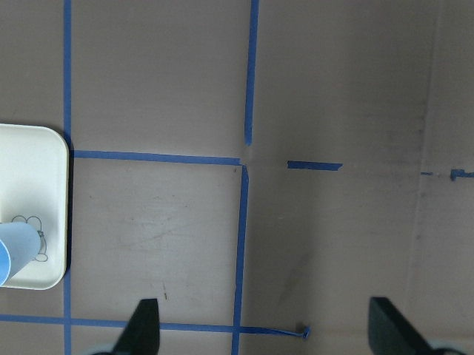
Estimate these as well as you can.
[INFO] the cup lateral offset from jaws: left: 28.0 centimetres
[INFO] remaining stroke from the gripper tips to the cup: 25.5 centimetres
